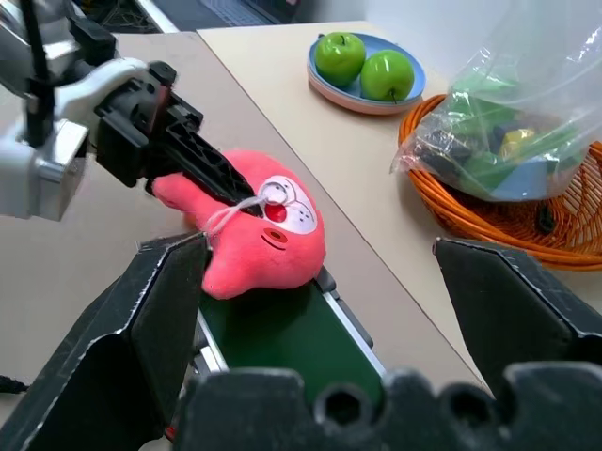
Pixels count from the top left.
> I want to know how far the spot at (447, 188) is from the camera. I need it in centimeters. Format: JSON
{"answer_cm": 39.7}
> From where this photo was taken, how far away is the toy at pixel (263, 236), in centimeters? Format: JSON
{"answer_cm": 22.2}
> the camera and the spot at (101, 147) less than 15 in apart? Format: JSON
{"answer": true}
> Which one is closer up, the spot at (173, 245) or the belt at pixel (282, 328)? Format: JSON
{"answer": "spot at (173, 245)"}
